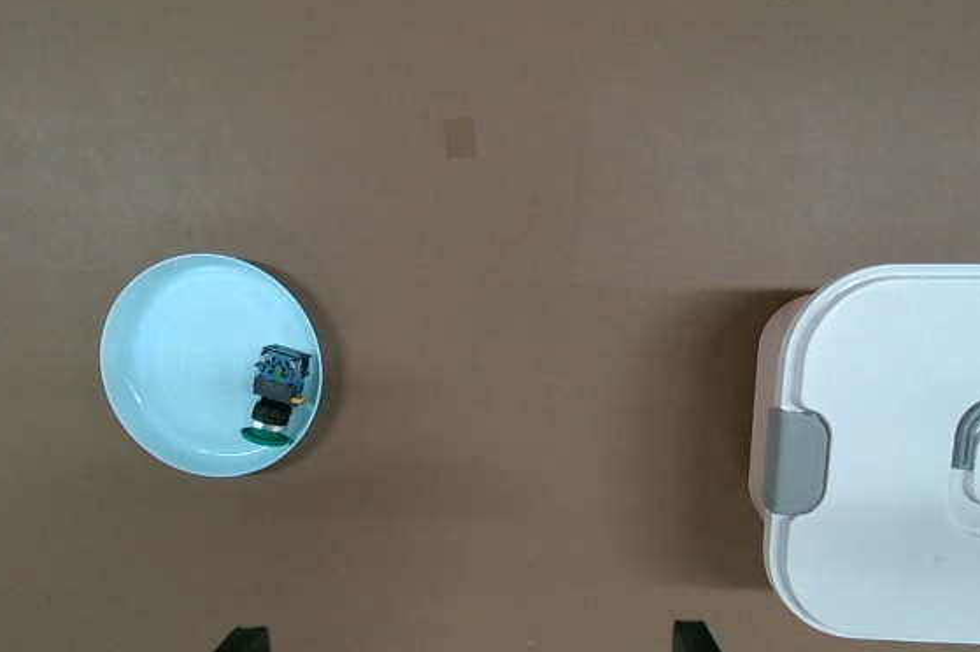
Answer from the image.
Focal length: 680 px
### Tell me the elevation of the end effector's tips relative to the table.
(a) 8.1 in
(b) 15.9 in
b

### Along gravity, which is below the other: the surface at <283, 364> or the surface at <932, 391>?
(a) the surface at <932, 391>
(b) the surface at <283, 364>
b

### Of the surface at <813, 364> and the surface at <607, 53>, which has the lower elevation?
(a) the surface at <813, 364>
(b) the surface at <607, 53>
b

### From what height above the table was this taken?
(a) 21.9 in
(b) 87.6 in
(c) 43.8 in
a

